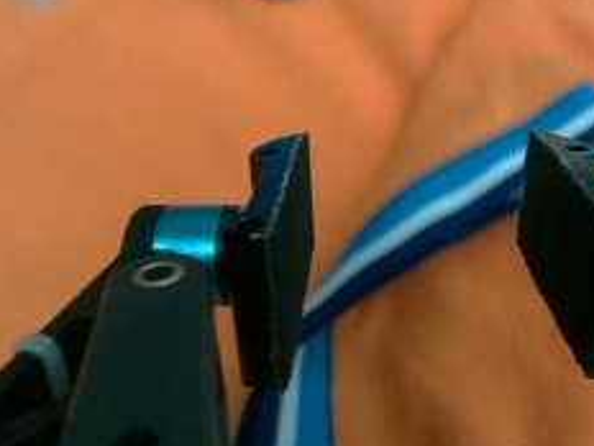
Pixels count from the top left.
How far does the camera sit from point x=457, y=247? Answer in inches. 5.3 inches.
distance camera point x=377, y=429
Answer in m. 0.123 meters.
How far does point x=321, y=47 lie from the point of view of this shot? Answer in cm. 16.6 centimeters.
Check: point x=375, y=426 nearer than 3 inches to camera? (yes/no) No.
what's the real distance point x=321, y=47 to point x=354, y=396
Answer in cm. 10.0 centimeters.
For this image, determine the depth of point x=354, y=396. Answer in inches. 5.0 inches.
